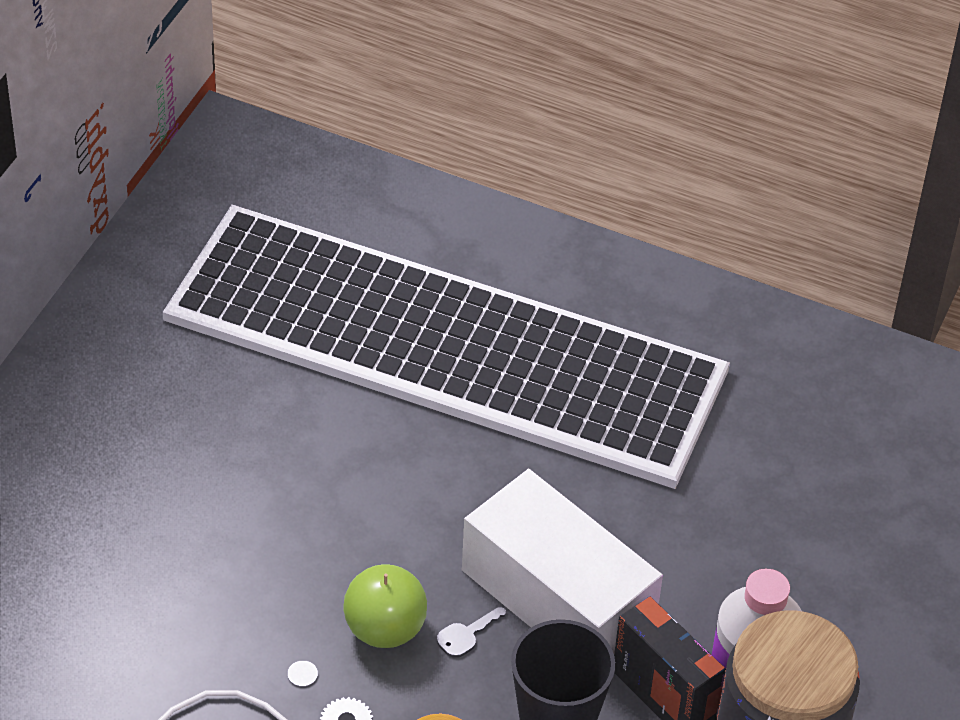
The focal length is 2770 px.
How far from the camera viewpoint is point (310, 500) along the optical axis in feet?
6.909

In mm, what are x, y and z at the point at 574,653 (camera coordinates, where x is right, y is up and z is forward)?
(67, -207, 1954)

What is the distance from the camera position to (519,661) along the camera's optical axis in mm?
1931

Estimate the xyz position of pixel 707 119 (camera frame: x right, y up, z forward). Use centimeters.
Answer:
(28.6, 30.2, 347.9)

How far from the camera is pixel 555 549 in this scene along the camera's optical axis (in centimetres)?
200.3

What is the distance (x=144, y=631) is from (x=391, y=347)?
31.8cm

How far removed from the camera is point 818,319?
224.5 centimetres

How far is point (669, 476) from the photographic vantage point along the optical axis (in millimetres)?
2117

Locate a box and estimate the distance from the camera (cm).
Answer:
(667, 665), 193.7 cm

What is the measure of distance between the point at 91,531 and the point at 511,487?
0.319 meters

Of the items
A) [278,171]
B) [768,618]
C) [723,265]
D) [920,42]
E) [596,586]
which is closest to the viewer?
[768,618]

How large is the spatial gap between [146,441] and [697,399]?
429 mm

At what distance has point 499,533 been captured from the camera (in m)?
2.010

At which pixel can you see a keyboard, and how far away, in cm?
(451,344), 219.1 cm

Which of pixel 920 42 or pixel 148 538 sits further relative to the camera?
pixel 920 42

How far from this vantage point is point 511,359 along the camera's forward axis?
2.187 m

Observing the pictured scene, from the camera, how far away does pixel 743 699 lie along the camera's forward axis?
1840mm

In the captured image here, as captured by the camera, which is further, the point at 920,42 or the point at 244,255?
the point at 920,42

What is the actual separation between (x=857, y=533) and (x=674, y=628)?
219 mm
